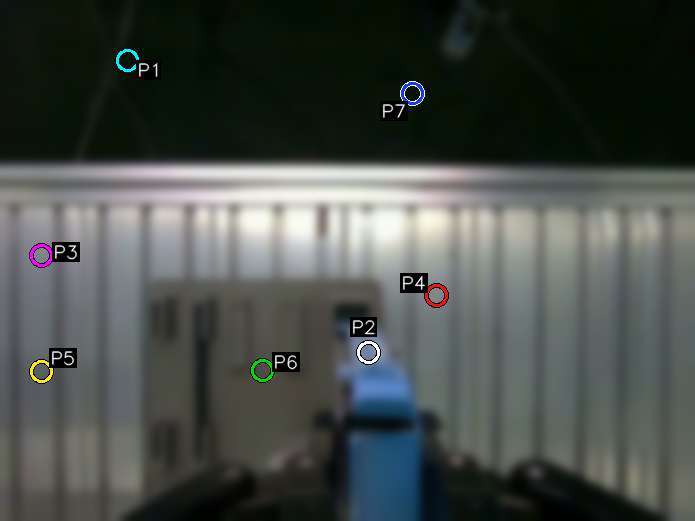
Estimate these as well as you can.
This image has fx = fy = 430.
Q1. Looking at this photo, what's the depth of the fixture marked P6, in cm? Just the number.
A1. 38.2

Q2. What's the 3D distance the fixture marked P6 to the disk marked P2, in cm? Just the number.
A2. 22.5

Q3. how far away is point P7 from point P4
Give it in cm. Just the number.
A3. 98.8

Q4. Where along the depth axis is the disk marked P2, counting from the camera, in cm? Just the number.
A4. 18.1

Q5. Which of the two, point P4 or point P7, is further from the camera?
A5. point P7

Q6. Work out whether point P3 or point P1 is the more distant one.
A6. point P1

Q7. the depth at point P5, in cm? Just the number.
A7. 38.8

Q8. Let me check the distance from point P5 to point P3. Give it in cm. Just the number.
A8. 10.6

